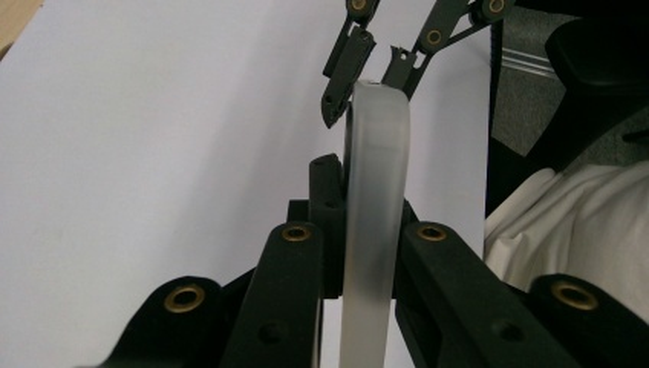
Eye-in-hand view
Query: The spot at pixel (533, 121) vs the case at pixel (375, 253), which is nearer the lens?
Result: I'd say the case at pixel (375, 253).
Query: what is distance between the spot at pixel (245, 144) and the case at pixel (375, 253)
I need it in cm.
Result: ~25.5 cm
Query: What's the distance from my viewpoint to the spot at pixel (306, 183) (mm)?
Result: The spot at pixel (306, 183) sits about 304 mm away.
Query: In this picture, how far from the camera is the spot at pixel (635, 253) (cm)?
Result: 26.6 cm.
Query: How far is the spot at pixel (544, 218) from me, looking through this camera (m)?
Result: About 0.339 m from the camera.
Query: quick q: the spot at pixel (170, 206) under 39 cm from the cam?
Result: Yep.
